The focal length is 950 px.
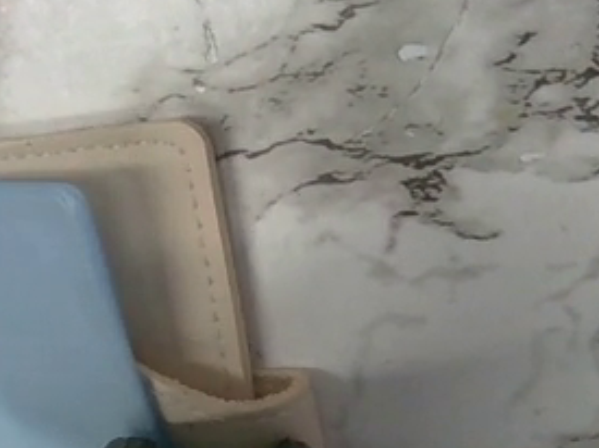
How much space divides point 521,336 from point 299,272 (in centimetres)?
3.3

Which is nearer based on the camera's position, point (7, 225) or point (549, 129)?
point (549, 129)

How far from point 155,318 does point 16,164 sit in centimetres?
3.3

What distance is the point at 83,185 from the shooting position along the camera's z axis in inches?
5.77

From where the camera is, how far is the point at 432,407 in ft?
0.464

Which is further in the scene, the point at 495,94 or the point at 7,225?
the point at 7,225

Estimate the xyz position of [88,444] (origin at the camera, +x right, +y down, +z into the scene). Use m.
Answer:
(-0.035, 0.037, 0.153)

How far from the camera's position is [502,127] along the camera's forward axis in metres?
0.128

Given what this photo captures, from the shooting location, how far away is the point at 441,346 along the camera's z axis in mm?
139

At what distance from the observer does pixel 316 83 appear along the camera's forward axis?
134 mm

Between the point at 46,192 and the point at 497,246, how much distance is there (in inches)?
2.65

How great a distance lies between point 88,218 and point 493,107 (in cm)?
6.1

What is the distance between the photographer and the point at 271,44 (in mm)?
134

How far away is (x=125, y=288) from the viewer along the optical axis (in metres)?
0.148

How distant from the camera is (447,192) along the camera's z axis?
0.434ft

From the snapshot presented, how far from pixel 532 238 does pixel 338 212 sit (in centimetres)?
2.7

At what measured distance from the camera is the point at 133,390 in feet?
0.485

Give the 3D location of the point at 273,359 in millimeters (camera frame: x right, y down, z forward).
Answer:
(-4, 21, 147)

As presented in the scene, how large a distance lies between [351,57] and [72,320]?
5.9 cm

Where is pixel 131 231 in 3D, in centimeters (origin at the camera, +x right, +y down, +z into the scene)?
(-2.6, 0.1, 14.6)
